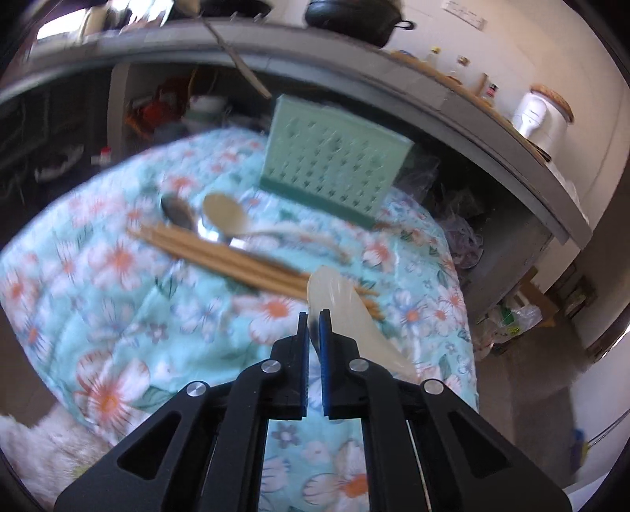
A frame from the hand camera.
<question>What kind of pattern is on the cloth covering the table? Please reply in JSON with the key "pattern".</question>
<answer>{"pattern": "floral"}</answer>
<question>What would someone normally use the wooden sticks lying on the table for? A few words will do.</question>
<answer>Picking up food</answer>
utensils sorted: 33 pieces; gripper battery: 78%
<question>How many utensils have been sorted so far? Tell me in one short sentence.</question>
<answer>So far, 33 pieces have been sorted.</answer>
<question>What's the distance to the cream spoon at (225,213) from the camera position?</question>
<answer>around 243 mm</answer>
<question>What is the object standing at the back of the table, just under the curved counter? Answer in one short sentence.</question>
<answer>It is a mint green utensil holder with small holes in its side.</answer>
